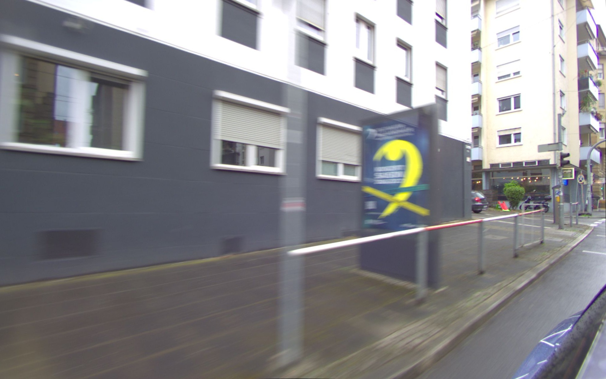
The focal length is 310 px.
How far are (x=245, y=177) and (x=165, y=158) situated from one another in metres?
1.67

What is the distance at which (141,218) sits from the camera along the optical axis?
5.47 metres

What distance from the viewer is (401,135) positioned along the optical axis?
16.1 feet

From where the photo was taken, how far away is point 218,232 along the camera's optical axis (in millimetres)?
6366

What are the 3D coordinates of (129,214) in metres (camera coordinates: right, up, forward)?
(-2.92, -0.47, 5.39)

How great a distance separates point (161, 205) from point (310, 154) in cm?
377

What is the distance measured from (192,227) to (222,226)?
62 cm

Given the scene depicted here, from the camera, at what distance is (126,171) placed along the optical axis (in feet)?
17.7

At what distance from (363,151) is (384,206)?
0.99 m

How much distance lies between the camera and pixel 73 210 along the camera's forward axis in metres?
4.90

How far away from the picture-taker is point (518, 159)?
83.6ft

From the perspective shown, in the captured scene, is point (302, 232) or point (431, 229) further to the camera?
point (431, 229)

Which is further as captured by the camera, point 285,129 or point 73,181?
point 285,129

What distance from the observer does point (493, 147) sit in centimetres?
2695

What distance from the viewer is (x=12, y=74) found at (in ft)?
14.9

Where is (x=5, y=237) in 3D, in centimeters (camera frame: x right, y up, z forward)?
(-414, -69, 442)

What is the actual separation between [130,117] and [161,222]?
1887 mm

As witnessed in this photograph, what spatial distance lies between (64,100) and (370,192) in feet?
27.2

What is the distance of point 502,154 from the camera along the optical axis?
26411 mm

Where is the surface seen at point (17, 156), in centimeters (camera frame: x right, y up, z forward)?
(-404, 41, 450)

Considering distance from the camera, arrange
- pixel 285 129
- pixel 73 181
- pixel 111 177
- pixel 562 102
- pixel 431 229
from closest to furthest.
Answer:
pixel 73 181
pixel 111 177
pixel 285 129
pixel 431 229
pixel 562 102

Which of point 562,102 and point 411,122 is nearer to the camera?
point 411,122

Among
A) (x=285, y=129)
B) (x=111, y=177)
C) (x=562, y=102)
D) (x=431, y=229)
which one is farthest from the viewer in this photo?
(x=562, y=102)
